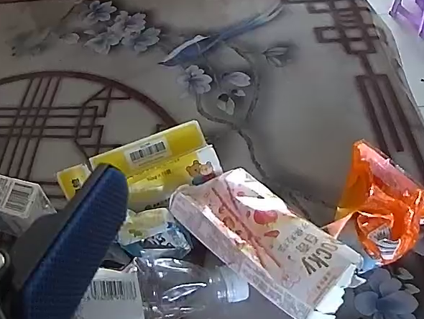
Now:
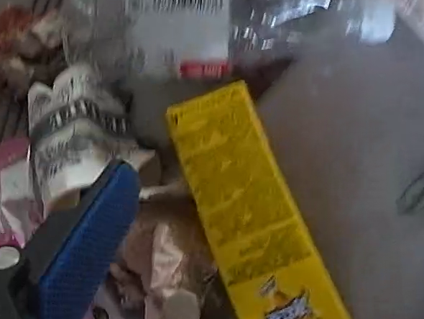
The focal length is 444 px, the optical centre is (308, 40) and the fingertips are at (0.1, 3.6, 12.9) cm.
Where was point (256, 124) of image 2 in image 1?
out of view
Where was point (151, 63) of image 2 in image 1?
out of view
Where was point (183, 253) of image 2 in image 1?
out of view
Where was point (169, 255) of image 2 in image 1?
out of view
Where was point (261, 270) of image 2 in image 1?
out of view
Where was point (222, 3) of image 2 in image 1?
[136, 293]
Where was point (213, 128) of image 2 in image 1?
out of view
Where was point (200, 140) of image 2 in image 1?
out of view
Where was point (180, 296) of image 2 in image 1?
out of view
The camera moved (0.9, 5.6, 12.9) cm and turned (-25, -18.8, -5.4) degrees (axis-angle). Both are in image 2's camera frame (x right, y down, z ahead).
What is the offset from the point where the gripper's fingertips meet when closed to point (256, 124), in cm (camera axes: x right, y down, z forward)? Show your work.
Same point in image 1: out of view, so can't triangulate
Estimated depth ≈ 17.4 cm
Right of the camera = (x - centre x) × depth / focal length = (256 - 308) × 17.4 / 444 = -2.0 cm
Down from the camera = (y - centre y) × depth / focal length = (124 - 40) × 17.4 / 444 = 3.3 cm
Offset = (right, down, depth) - fingertips = (-2.0, 3.3, 17.4) - (0.1, 3.6, 12.9) = (-2.1, -0.3, 4.5) cm
If I closed now, would that point be between the fingertips? no
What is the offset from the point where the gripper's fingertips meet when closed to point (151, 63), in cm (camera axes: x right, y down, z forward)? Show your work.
Same point in image 1: out of view, so can't triangulate
Estimated depth ≈ 19.8 cm
Right of the camera ≈ -7.3 cm
Down from the camera ≈ 1.1 cm
Offset = (right, down, depth) - fingertips = (-7.3, 1.1, 19.8) - (0.1, 3.6, 12.9) = (-7.4, -2.5, 6.9) cm
If I closed now, would that point be between the fingertips? no
